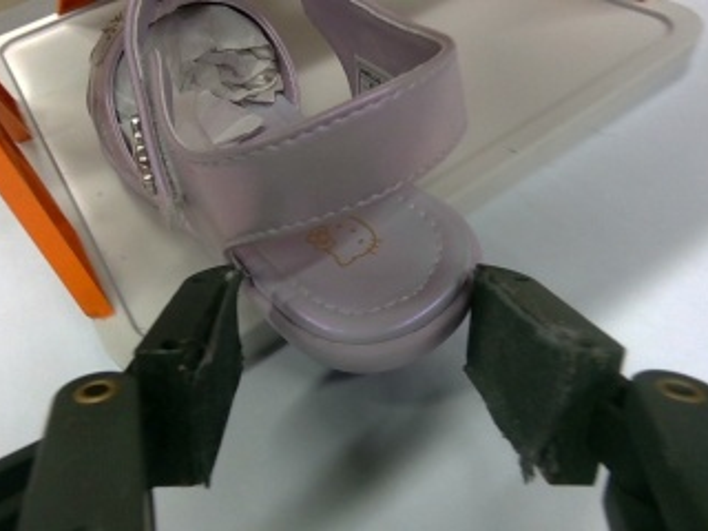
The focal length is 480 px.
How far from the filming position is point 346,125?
3.11 inches

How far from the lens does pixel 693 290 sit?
0.136 metres

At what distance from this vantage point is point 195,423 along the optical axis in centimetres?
6.8

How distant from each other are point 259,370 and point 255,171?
0.067m

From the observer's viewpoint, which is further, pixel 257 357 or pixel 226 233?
pixel 257 357

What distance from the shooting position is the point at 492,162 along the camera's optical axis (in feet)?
0.525

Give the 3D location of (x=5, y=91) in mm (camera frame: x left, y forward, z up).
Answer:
(148, 191, 74)

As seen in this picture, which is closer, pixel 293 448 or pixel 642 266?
pixel 293 448

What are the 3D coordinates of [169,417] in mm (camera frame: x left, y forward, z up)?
(27, 67, -22)

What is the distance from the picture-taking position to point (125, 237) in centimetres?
15.3

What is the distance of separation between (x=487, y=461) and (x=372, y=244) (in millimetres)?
58

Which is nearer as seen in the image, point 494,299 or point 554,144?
point 494,299

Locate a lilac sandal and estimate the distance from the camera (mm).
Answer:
[335, 167], 82 mm

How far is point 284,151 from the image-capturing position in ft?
0.262

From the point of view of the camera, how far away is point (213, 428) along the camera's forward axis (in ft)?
0.244

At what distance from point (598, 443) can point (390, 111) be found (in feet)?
0.197

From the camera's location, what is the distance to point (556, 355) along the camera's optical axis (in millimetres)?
72

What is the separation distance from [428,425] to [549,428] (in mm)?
48
